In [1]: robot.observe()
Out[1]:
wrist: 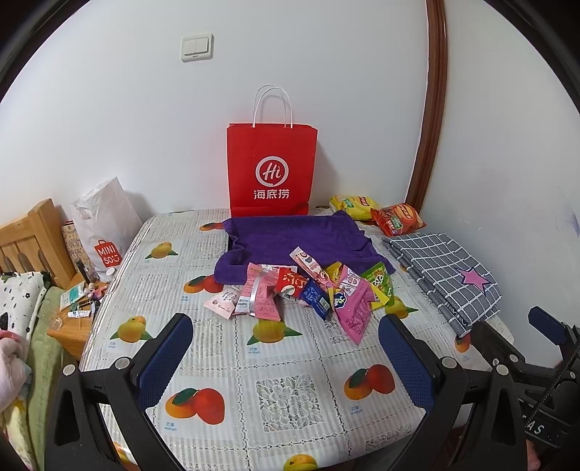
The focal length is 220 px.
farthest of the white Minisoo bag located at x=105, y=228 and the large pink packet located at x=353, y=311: the white Minisoo bag
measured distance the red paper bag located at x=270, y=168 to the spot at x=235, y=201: 13 cm
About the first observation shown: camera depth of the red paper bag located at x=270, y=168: 55 cm
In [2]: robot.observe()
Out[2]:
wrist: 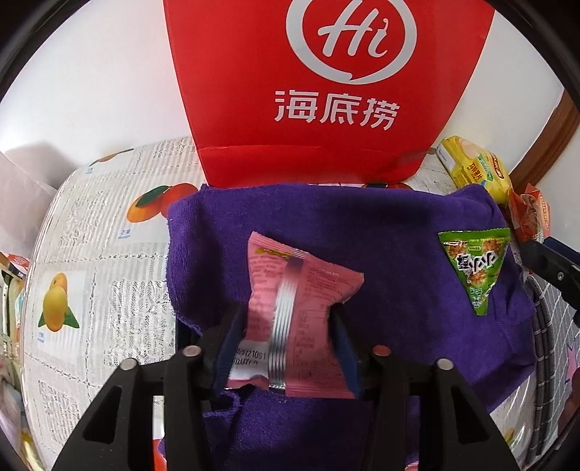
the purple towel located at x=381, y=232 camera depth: 18 cm
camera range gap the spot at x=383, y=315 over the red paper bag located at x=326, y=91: 3 cm
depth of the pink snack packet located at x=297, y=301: 11 cm
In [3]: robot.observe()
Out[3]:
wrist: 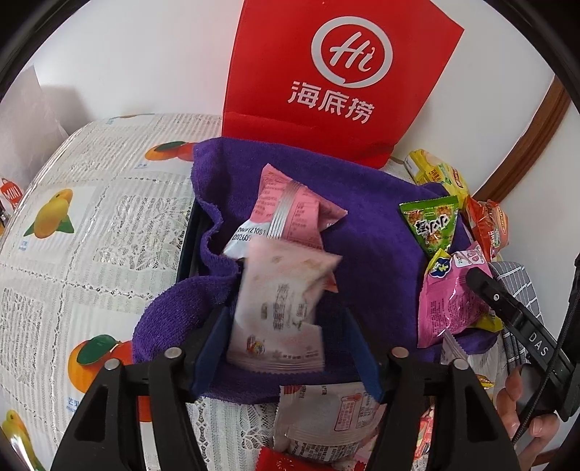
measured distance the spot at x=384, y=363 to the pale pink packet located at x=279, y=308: 6 cm
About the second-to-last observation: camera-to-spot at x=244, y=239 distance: 16 cm
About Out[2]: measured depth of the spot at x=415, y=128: 15 cm
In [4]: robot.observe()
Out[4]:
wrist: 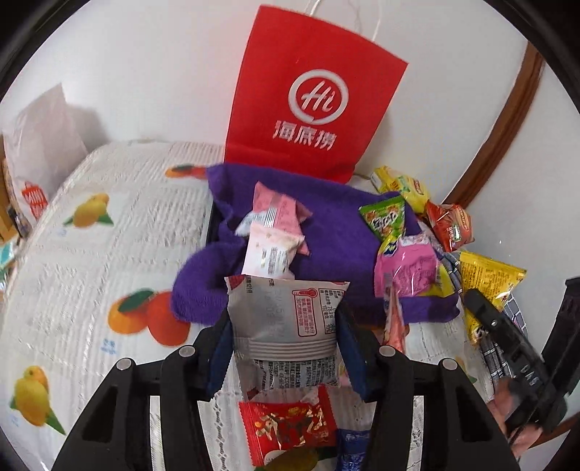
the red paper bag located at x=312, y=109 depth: 27 cm
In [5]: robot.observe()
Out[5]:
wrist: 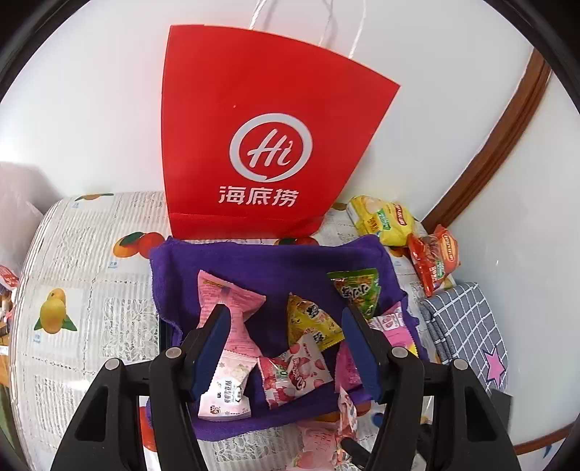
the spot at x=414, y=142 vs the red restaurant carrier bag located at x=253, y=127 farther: the spot at x=414, y=142
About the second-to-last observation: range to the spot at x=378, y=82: 23 cm
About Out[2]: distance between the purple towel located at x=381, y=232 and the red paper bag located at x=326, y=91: 12 cm
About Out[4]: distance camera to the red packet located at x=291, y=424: 12 cm
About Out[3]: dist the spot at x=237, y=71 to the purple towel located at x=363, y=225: 21 cm
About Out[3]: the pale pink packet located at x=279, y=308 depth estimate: 12 cm
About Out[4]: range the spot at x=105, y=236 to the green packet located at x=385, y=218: 37 cm
